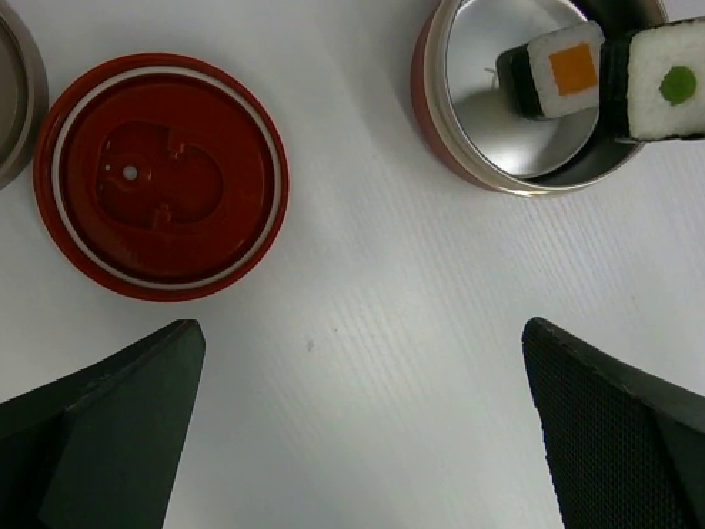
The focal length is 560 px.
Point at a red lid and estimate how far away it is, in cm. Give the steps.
Pixel: (161, 181)
Edge pixels: (34, 176), (287, 176)
Size in the image = 287 - 34 = 253 px
Actual size ≈ 11.8 cm
Depth = focal length × actual size / size in the image = 560 × 11.8 / 253 = 26.1 cm
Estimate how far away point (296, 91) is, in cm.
28.0
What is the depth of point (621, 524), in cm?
9.3
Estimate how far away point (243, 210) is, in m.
0.28
